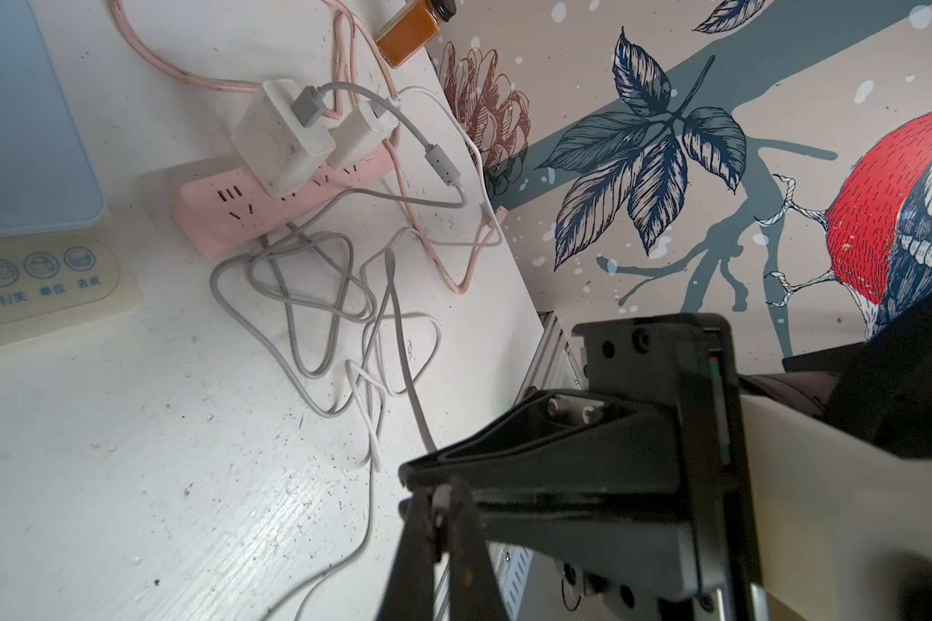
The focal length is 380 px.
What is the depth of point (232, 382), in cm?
26.2
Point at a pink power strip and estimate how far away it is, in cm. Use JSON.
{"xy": [225, 209], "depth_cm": 26.1}
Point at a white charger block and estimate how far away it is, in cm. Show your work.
Location: (364, 129)
Edges: (328, 164), (377, 116)
Size in pixels = √((377 − 328)² + (164 − 116)²) = 69 px
Actual size ≈ 6.1 cm
Depth = focal length × actual size ÷ size in pixels = 380 × 6.1 ÷ 69 = 33.6 cm
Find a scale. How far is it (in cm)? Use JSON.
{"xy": [6, 263], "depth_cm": 18.2}
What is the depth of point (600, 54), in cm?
59.4
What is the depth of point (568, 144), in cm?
66.5
